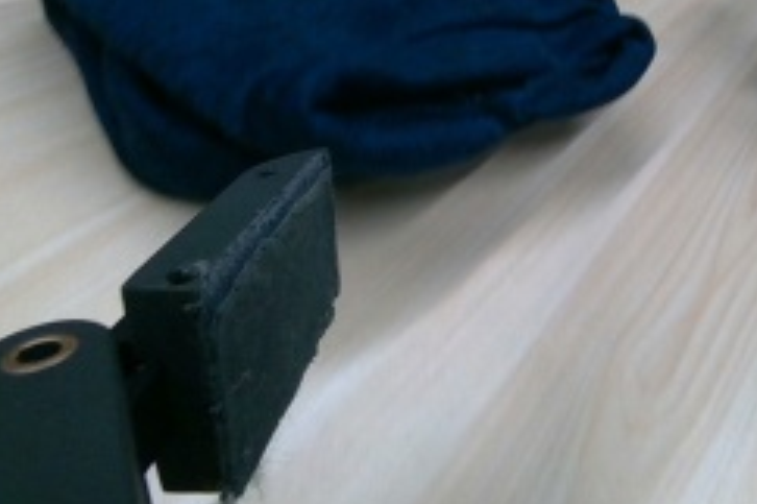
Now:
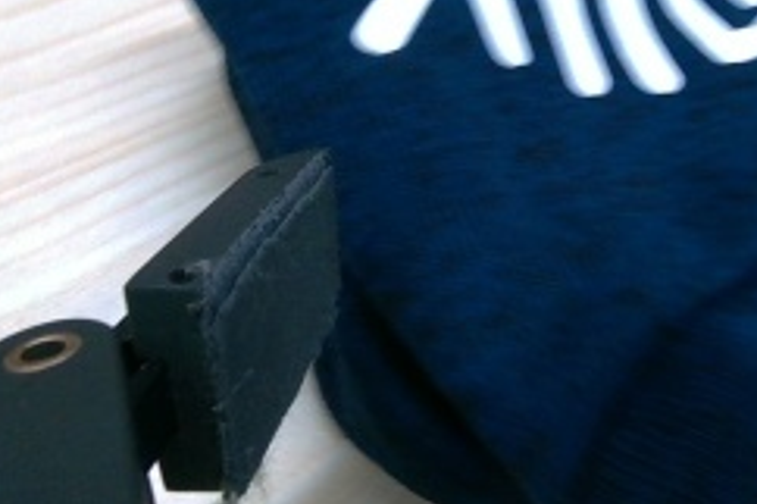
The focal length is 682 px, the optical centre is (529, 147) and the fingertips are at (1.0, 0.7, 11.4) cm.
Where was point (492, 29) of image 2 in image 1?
out of view
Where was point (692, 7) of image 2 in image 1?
out of view
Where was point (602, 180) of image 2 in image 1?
[295, 17]
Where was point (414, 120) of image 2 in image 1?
out of view
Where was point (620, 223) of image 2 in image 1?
[306, 35]
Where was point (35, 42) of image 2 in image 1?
out of view
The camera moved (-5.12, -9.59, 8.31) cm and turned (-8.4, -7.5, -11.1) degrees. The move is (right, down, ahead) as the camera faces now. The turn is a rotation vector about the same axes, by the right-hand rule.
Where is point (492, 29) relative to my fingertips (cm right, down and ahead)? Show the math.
In image 1: out of view, so can't triangulate
Depth: about 14.9 cm
Right of the camera = (x - centre x) * depth / focal length = (492 - 529) * 14.9 / 682 = -0.8 cm
Down from the camera = (y - centre y) * depth / focal length = (29 - 147) * 14.9 / 682 = -2.6 cm
Offset = (right, down, depth) - fingertips = (-0.8, -2.6, 14.9) - (1.0, 0.7, 11.4) = (-1.8, -3.3, 3.5) cm
Between the fingers? no
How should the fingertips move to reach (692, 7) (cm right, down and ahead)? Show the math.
In image 1: out of view, so can't triangulate
Depth: about 18.0 cm
Right of the camera = (x - centre x) * depth / focal length = (692 - 529) * 18.0 / 682 = 4.3 cm
Down from the camera = (y - centre y) * depth / focal length = (7 - 147) * 18.0 / 682 = -3.7 cm
Offset = (right, down, depth) - fingertips = (4.3, -3.7, 18.0) - (1.0, 0.7, 11.4) = (3.3, -4.4, 6.6) cm
Between the fingers? no
